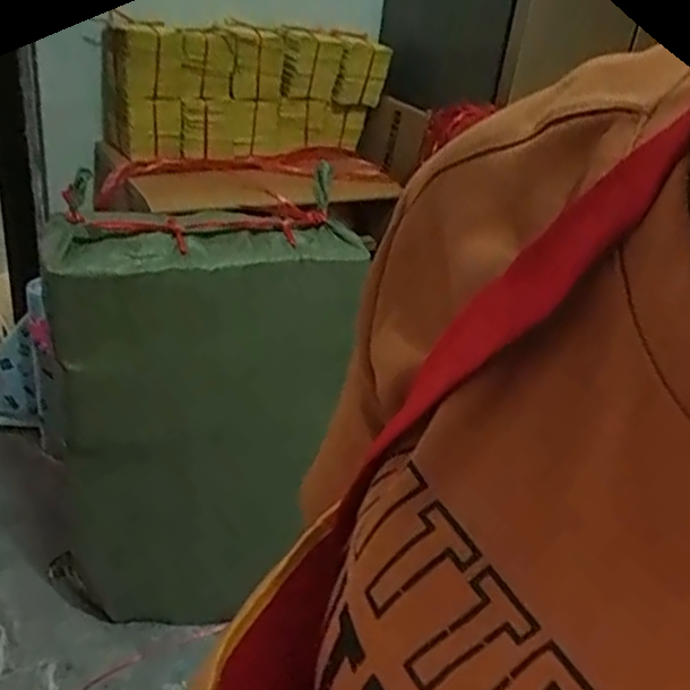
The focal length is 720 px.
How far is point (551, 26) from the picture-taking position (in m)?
1.536

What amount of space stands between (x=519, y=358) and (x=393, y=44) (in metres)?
1.879

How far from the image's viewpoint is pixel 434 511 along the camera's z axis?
0.184m

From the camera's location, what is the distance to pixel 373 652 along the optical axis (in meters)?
0.174

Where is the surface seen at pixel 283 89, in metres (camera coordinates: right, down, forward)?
(-0.156, -0.646, 1.837)

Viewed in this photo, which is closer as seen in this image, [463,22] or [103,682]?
[103,682]

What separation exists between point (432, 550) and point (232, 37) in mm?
1837

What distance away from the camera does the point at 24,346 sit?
1.917m

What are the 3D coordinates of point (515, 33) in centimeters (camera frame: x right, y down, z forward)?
(37.1, -67.9, 157.9)

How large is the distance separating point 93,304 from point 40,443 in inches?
46.18

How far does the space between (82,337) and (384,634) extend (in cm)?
105.8

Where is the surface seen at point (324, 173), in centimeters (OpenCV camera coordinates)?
(-4.0, -32.9, 139.3)

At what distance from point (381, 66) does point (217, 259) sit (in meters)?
0.955

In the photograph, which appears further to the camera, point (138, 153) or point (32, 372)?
point (32, 372)

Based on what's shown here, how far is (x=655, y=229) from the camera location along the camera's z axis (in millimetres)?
171

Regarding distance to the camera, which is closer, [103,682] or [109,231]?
[109,231]

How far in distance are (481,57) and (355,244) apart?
22.23 inches

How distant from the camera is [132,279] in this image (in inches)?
44.80

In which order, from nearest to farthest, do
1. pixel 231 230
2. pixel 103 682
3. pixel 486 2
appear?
1. pixel 231 230
2. pixel 103 682
3. pixel 486 2

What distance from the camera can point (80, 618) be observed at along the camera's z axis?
61.72 inches

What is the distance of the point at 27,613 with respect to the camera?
5.109ft

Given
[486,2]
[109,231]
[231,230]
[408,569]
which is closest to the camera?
[408,569]

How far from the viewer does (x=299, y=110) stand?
1.860 meters
